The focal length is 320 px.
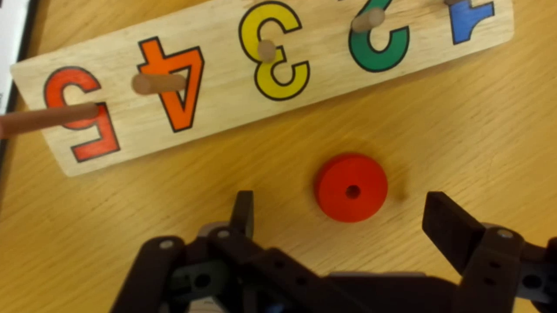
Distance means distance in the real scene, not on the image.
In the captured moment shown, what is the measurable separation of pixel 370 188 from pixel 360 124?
33 mm

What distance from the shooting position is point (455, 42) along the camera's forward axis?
0.141 meters

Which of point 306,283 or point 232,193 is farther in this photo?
point 232,193

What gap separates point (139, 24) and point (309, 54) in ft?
0.238

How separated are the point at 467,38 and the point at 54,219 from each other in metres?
0.219

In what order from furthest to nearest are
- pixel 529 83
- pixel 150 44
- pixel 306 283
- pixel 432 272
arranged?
pixel 432 272 → pixel 529 83 → pixel 150 44 → pixel 306 283

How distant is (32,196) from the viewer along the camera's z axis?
0.163 m

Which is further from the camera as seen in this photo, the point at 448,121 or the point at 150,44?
the point at 448,121

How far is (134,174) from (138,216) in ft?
0.076

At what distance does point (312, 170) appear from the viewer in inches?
6.58

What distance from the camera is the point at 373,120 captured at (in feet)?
0.529

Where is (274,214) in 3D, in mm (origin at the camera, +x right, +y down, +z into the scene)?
(-3, 30, 173)

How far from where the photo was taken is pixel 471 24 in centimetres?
13.9

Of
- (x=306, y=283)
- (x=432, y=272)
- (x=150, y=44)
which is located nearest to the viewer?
(x=306, y=283)

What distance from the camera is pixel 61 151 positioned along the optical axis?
0.146m

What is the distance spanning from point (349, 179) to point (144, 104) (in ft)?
0.336

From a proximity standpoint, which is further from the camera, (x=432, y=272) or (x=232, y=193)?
(x=432, y=272)

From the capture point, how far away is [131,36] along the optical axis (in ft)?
0.440

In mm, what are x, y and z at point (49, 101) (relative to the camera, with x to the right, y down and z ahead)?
(-101, -25, 140)

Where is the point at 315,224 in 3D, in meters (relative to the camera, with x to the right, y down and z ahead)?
(0.020, 0.036, 0.176)

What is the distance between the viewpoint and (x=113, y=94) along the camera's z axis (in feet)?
0.460

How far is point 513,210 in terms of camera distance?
18.0cm

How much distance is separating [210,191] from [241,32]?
8.0 centimetres
